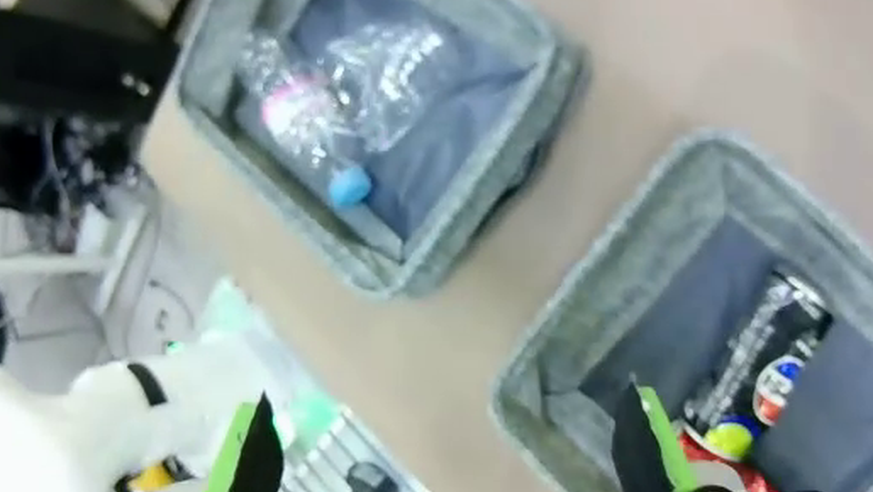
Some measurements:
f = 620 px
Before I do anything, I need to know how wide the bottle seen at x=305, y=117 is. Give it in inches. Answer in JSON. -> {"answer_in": 2.3}
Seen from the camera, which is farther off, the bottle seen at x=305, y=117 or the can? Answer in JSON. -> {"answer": "bottle"}
